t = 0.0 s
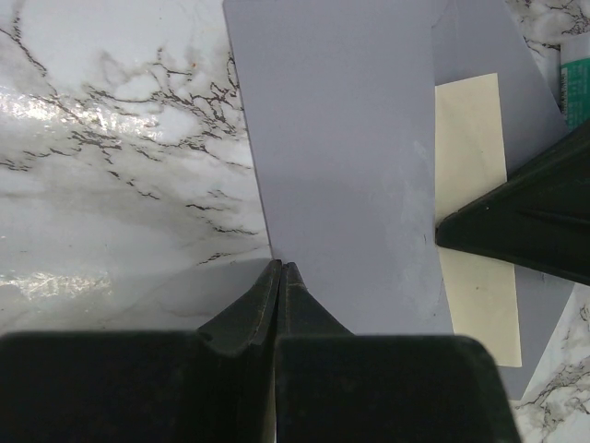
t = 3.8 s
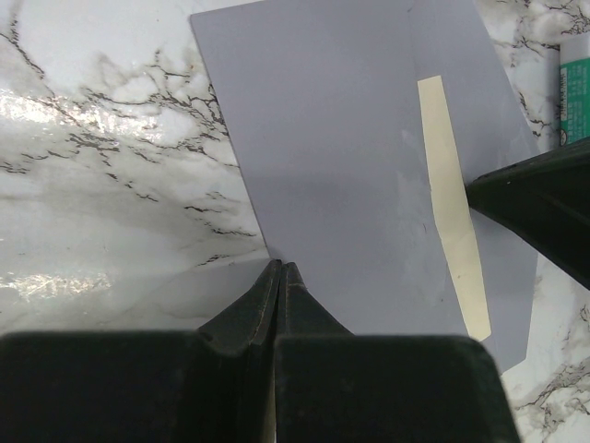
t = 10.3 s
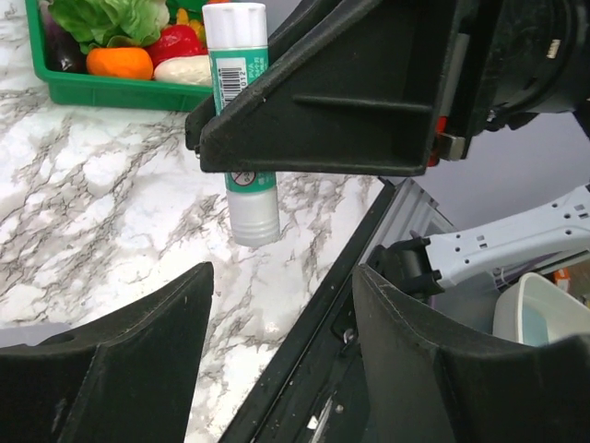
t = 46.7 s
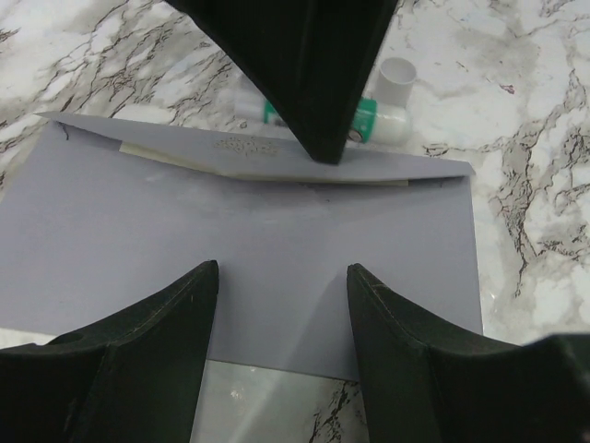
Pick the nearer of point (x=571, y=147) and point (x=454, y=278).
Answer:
Point (x=454, y=278).
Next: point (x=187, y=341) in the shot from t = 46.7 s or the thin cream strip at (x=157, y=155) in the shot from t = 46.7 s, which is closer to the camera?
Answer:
Point (x=187, y=341) in the shot from t = 46.7 s.
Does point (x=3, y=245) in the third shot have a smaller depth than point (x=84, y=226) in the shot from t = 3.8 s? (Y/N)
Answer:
N.
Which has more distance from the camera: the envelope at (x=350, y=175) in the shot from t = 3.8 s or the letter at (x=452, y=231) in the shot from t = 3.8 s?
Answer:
The letter.
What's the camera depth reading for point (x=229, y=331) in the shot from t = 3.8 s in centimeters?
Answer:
7.9 cm.
